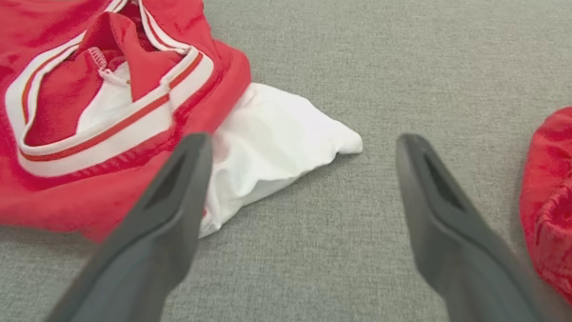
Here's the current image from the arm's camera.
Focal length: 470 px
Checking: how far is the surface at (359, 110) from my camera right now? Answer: Roughly 9.9 inches.
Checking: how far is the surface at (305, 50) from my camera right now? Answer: Roughly 11.7 inches.
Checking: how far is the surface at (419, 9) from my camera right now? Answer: Roughly 13.9 inches.
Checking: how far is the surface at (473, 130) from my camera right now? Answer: Roughly 9.5 inches.
